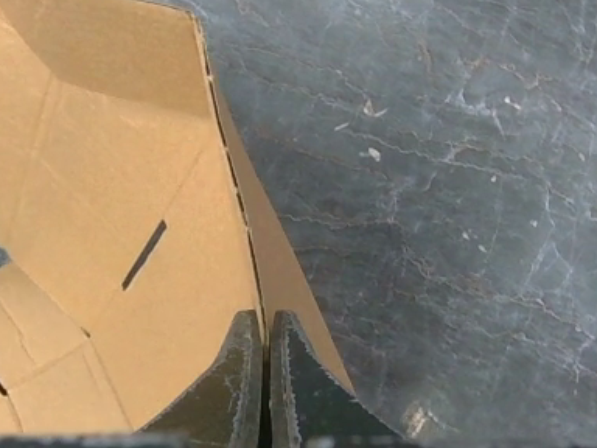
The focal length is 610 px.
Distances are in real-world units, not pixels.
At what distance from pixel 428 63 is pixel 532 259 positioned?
117mm

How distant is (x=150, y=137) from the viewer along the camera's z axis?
0.217 m

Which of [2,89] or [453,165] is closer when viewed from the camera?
[2,89]

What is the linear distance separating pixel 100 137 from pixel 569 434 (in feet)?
0.847

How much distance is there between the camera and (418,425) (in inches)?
12.07

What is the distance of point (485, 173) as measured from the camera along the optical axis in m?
0.319

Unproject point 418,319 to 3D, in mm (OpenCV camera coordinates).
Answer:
(62, 49, 314)

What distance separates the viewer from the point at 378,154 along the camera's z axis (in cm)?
32.8

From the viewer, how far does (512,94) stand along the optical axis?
1.060ft

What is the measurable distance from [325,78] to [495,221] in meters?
0.118

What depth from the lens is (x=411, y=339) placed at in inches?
12.31

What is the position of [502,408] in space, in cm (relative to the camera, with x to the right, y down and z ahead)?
(10.2, 9.2, 30.3)

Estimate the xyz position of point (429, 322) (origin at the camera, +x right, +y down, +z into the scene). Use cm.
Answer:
(6.7, 5.1, 31.3)

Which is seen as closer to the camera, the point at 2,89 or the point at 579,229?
the point at 2,89

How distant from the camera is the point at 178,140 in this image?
0.685 feet

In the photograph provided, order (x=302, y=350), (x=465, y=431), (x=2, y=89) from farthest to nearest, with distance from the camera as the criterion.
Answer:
(x=465, y=431) > (x=2, y=89) > (x=302, y=350)

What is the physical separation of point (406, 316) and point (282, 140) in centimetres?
11.5

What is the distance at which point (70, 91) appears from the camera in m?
0.231

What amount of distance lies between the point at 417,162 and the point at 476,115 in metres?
0.039

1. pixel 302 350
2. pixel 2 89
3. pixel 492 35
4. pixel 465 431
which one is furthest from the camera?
pixel 492 35

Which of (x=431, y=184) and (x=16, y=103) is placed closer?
(x=16, y=103)

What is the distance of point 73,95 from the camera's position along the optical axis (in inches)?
9.11

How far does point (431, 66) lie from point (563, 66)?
0.067m
